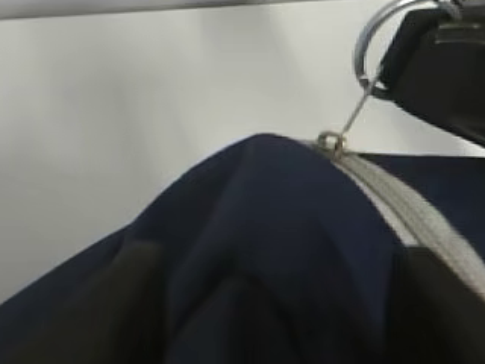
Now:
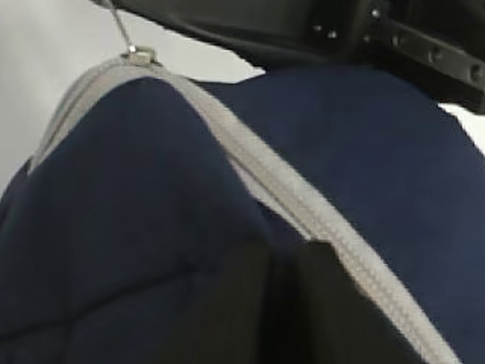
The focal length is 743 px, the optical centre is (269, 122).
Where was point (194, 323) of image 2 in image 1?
on the gripper
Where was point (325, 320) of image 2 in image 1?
on the gripper
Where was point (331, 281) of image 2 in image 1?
on the gripper
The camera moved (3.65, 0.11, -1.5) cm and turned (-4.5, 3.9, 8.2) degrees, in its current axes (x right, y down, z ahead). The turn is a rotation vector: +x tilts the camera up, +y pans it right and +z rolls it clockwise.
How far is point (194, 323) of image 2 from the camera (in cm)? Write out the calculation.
In image 1: it moves with the camera, so can't triangulate
Depth by eye: about 8.9 cm
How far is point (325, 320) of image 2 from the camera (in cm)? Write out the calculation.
In image 1: it moves with the camera, so can't triangulate
Depth by eye: about 9.1 cm
